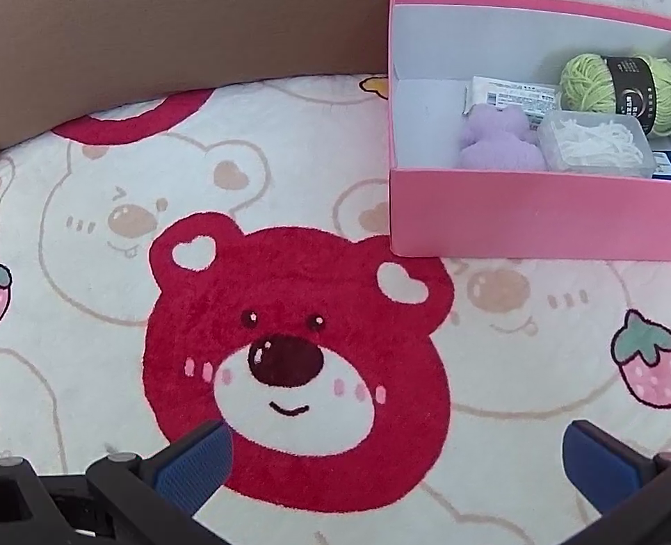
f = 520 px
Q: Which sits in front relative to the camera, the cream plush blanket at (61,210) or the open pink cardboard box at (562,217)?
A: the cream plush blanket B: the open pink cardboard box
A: B
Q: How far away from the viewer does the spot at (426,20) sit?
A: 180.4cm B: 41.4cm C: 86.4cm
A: B
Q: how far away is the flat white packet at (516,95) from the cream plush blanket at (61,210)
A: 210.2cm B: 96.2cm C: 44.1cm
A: C
